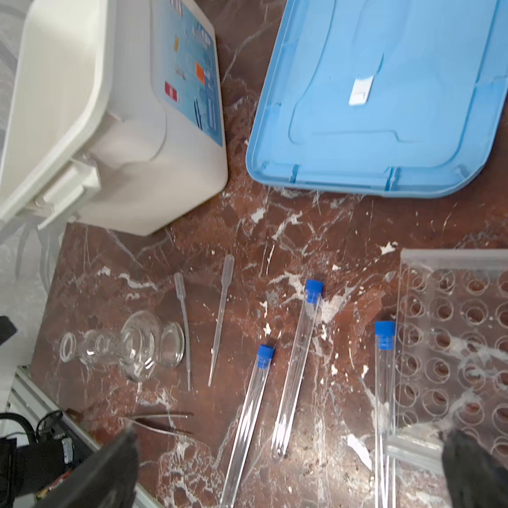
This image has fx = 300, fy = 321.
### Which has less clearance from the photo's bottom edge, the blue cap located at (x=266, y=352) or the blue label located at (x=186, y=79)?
The blue cap

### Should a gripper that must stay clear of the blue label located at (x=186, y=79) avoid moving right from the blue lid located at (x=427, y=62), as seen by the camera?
No

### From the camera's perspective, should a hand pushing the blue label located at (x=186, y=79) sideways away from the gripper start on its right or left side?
Right

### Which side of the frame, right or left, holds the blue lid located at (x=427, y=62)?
Right

